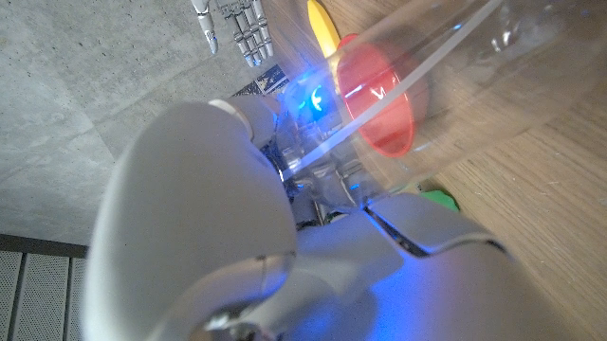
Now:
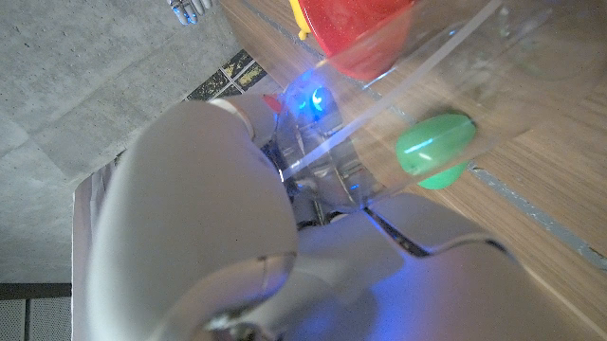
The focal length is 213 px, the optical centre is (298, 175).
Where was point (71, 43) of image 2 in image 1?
[137, 53]
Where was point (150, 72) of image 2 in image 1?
[195, 80]
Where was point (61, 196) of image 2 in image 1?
[108, 176]
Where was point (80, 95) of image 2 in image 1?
[137, 95]
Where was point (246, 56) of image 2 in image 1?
[279, 71]
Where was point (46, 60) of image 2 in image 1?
[116, 66]
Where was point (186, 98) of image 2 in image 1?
hidden
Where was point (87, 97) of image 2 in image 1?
[142, 97]
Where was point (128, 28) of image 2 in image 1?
[183, 44]
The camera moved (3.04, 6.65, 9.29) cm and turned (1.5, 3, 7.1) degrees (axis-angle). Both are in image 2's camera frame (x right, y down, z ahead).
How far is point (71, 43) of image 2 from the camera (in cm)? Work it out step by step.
Same point in image 1: (137, 53)
Lens distortion: small, but non-square pixels can throw off triangulation
Depth ≈ 65.9 cm
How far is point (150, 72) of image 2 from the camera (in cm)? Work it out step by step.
Same point in image 1: (195, 80)
Lens distortion: small, but non-square pixels can throw off triangulation
Depth ≈ 81.9 cm
